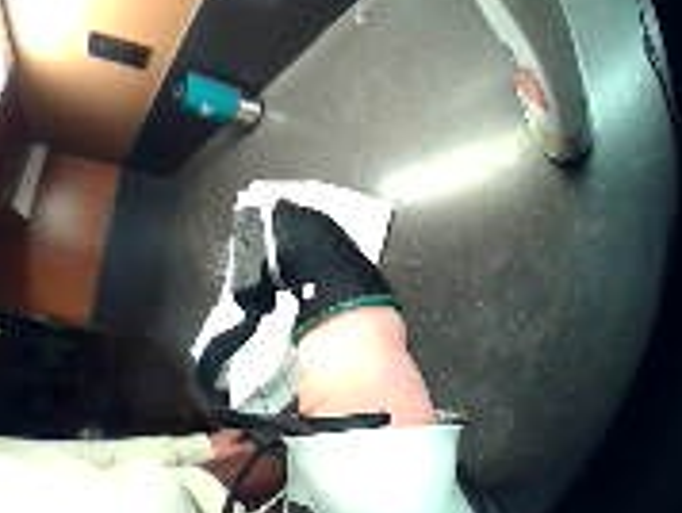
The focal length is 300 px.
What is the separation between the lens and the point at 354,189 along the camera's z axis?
1.280 feet

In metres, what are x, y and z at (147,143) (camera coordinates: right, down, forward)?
(-0.548, -0.326, 0.707)

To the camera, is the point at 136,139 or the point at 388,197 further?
the point at 136,139

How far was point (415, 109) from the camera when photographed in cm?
33.0

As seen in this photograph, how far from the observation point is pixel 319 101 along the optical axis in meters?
0.437

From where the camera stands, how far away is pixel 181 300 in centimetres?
73.0

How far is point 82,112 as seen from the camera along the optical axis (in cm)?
50.3

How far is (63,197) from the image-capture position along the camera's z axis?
2.381 feet

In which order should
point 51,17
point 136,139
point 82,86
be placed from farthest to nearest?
point 136,139 → point 82,86 → point 51,17

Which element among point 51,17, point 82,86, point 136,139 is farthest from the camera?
point 136,139

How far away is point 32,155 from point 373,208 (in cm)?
112.2

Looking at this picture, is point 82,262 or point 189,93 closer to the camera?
point 189,93

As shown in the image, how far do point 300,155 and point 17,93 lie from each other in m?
0.715

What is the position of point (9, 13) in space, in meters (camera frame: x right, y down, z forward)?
(-0.501, -0.399, 0.154)

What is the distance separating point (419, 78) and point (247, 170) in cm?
38.2

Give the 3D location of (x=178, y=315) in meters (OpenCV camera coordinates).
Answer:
(-0.405, 0.180, 0.732)

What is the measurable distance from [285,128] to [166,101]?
304 mm

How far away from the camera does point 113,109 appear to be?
0.519m

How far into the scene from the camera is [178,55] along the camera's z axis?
39.3 cm

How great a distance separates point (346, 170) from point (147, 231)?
35.48 inches

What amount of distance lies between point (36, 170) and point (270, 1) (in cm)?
100.8

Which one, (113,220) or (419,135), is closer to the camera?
(419,135)

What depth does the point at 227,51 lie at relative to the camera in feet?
1.363
